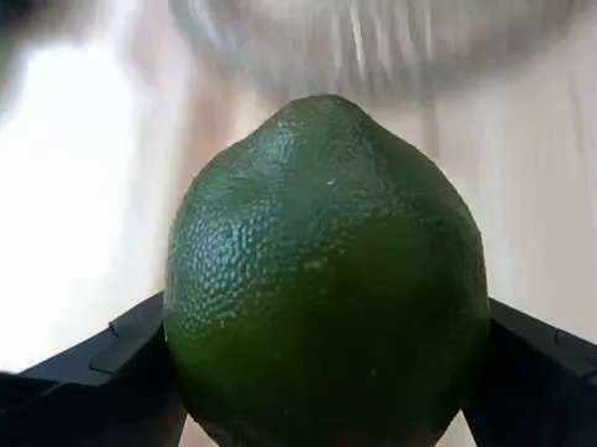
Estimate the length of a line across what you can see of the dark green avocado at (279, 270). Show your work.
Actual span: about 6.0 cm
Opposite edges: (167, 270), (484, 270)
Span in the image = 484 - 167 = 317 px
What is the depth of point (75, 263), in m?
0.293
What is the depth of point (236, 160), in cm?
7.6
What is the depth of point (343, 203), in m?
0.064
